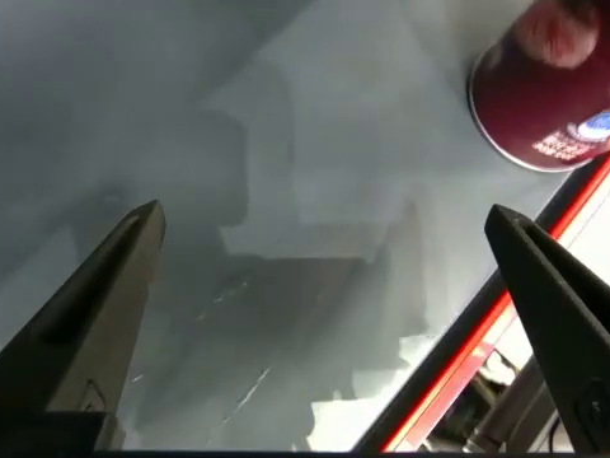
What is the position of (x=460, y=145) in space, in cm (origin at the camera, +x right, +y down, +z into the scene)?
(6.6, -3.5, 18.1)

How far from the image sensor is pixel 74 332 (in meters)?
0.083

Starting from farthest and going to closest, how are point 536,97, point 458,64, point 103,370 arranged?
point 458,64, point 536,97, point 103,370

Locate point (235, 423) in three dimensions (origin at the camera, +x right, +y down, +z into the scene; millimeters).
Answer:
(-25, 70, 149)

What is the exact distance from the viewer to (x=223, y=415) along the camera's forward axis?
0.490 ft

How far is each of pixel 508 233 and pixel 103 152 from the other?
0.482 feet

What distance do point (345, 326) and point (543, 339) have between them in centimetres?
7.4

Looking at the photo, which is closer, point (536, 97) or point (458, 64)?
point (536, 97)

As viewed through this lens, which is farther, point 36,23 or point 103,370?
point 36,23

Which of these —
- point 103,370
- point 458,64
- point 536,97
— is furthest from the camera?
point 458,64

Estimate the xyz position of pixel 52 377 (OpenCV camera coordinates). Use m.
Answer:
(-0.043, 0.025, 0.069)

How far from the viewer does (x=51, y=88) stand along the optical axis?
0.167 m

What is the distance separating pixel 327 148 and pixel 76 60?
4.28 inches

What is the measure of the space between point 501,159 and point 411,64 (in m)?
0.057

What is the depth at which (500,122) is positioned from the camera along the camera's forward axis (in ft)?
0.557

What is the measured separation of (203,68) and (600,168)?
176 millimetres

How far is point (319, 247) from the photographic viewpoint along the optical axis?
16.6 cm

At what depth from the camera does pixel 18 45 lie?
0.169 metres

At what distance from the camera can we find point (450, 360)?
16.3 centimetres

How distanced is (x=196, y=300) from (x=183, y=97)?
8.3 centimetres

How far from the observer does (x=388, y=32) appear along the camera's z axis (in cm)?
18.8

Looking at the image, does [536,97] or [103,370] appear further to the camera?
[536,97]

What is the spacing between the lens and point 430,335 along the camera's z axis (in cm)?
16.3
